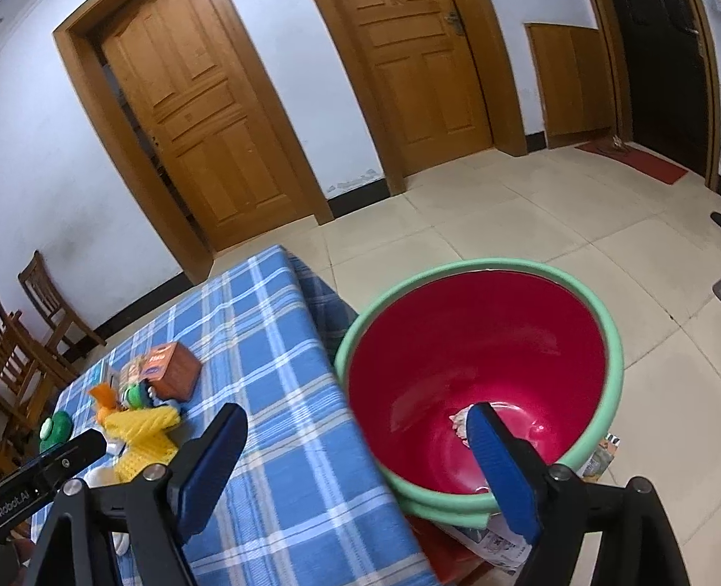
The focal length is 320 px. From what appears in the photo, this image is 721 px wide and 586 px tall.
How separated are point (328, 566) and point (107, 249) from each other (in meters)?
2.225

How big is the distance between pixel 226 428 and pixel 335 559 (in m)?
0.119

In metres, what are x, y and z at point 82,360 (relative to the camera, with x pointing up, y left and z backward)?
(-0.491, 2.265, -1.858)

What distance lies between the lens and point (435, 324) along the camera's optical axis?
36.6cm

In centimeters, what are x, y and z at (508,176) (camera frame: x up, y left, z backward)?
(67.3, -83.5, -161.6)

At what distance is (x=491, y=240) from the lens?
123.8cm

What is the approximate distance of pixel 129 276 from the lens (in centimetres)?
174.9

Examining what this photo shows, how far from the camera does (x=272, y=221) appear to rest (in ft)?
6.639

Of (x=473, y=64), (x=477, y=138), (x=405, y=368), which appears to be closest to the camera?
(x=405, y=368)

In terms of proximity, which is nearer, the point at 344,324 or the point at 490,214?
the point at 344,324

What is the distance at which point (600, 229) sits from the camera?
1.065m

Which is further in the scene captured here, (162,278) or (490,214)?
(162,278)

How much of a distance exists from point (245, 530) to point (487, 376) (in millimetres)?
364

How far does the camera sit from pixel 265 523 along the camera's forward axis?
16.5 cm

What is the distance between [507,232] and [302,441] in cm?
127.8

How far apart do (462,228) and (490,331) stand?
110.2 cm

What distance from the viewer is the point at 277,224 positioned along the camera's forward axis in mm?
2040

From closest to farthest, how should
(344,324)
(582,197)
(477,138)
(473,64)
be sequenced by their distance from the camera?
(344,324) < (582,197) < (473,64) < (477,138)

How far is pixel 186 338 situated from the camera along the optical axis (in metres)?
0.372

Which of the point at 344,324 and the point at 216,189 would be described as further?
the point at 216,189

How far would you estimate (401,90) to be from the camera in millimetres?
1682

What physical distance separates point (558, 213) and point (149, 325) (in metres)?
1.525

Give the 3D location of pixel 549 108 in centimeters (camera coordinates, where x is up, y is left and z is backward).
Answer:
(124.2, -123.2, -160.8)
